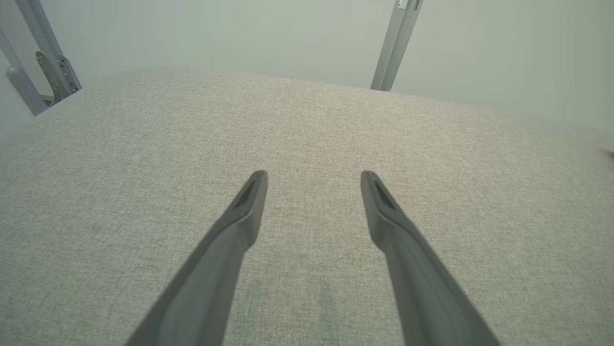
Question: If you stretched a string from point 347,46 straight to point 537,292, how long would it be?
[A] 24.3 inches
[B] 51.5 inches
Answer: A

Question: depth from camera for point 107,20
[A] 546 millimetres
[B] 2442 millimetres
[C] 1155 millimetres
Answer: A

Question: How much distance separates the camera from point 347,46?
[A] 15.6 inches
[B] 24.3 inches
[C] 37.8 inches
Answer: B

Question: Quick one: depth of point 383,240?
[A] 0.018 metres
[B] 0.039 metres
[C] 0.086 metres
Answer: C

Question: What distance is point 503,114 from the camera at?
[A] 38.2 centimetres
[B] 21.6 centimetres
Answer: A

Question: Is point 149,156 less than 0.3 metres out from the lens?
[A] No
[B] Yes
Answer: B

